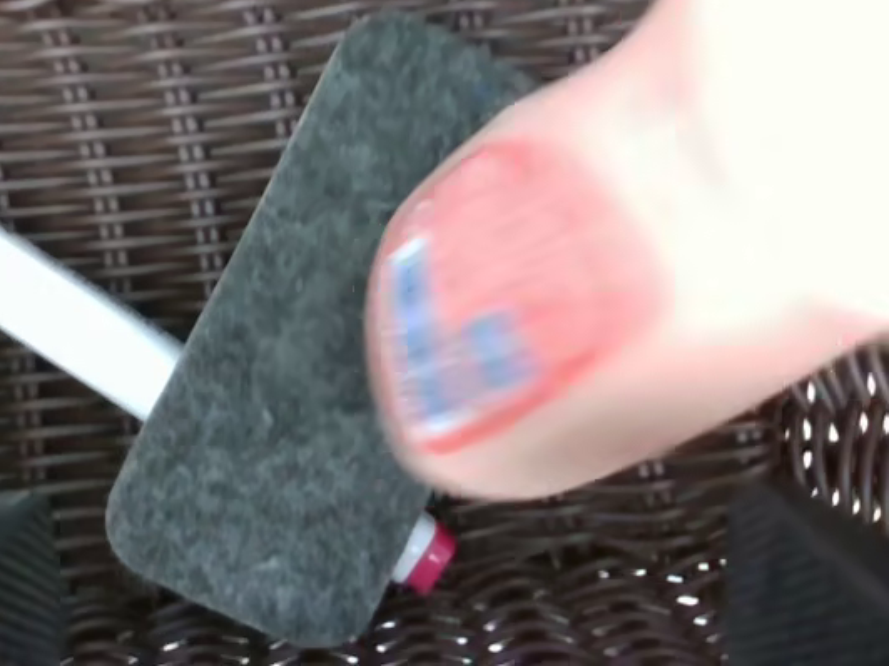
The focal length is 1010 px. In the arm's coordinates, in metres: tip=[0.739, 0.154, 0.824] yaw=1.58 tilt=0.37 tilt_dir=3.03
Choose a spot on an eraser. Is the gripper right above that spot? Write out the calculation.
Eraser: at (306, 349)
Spot straight below the gripper: (367, 433)
Gap right in the picture ≈ -0.011 m
Gap up in the picture ≈ 0.015 m
Picture right, in the arm's axes = (cos(yaw), sin(yaw)) = (cos(1.58), sin(1.58)) = (-0.009, 1.000)
Picture up, in the arm's axes = (-sin(yaw), cos(yaw)) = (-1.000, -0.009)
Move = gap right · picture right + gap up · picture up = -0.011 · (-0.009, 1.000) + 0.015 · (-1.000, -0.009) = (-0.015, -0.011) m
New position = tip + move = (0.739, 0.154) + (-0.015, -0.011) = (0.724, 0.143) m
Length of the move = √((-0.015)² + (-0.011)²) = 0.019 m
Lined up (within 0.02 m)? 0.019 < 0.02, so yes
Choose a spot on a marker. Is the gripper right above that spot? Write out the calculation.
Marker: at (22, 284)
Spot straight below the gripper: (367, 433)
Gap right in the picture ≈ -0.064 m
Gap up in the picture ≈ 0.027 m
Picture right, in the arm's axes = (cos(yaw), sin(yaw)) = (cos(1.58), sin(1.58)) = (-0.009, 1.000)
Picture up, in the arm's axes = (-sin(yaw), cos(yaw)) = (-1.000, -0.009)
Move = gap right · picture right + gap up · picture up = -0.064 · (-0.009, 1.000) + 0.027 · (-1.000, -0.009) = (-0.026, -0.064) m
New position = tip + move = (0.739, 0.154) + (-0.026, -0.064) = (0.713, 0.090) m
Length of the move = √((-0.026)² + (-0.064)²) = 0.069 m
Lined up (within 0.02 m)? 0.069 ≥ 0.02, so no
